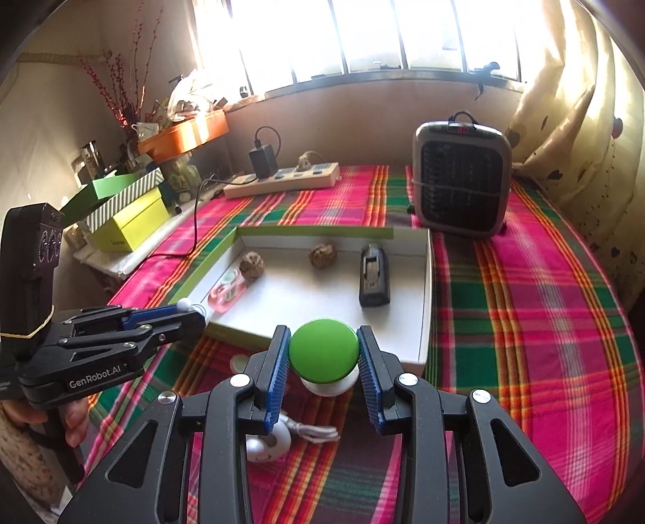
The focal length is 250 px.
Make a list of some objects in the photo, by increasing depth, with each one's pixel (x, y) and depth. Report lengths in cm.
1. black plastic device: [374, 290], 20.5 cm
2. black space heater: [462, 166], 21.3 cm
3. pink transparent plastic object: [232, 285], 24.8 cm
4. shallow white box: [290, 292], 24.9 cm
5. yellow box: [128, 228], 42.1 cm
6. white power strip: [318, 176], 43.4 cm
7. black power adapter: [263, 159], 46.3 cm
8. orange box: [183, 137], 47.2 cm

